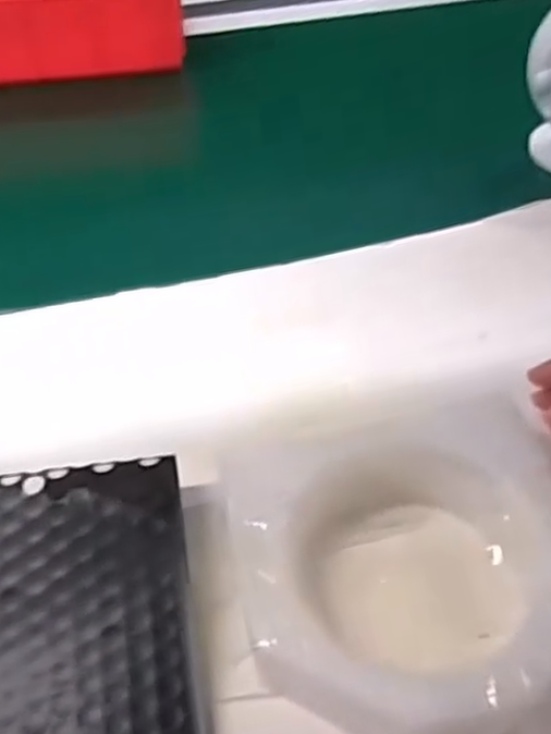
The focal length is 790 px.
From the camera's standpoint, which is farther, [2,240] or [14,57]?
[2,240]

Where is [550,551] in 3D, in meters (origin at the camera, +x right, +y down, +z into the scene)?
(0.113, 0.076, 0.332)

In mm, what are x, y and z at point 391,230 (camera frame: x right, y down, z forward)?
(114, -136, 785)

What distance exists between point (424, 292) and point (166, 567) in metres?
0.24

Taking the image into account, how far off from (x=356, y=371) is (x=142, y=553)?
0.18m

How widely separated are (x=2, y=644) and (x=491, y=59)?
2.038 feet

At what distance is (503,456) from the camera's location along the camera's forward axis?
1.183ft

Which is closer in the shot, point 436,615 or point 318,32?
point 436,615

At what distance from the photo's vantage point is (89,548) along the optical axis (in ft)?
1.14

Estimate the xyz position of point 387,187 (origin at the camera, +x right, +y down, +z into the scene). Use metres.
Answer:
(0.110, -0.178, 0.785)

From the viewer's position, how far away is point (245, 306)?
0.49m

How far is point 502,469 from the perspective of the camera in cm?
35.6

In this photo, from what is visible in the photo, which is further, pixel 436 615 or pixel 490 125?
pixel 490 125

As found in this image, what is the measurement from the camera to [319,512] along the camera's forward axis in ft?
1.16

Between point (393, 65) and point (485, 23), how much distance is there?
94mm

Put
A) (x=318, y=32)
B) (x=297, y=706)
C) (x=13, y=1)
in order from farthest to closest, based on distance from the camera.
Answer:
(x=318, y=32) > (x=13, y=1) > (x=297, y=706)

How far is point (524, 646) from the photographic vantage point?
0.31m

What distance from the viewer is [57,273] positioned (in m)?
0.89

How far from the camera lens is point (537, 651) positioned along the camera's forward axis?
0.990 ft

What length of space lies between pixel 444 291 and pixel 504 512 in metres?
0.18

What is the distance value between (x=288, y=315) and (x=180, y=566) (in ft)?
0.62

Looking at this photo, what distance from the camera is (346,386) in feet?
1.50

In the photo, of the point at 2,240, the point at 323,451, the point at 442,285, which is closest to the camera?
the point at 323,451
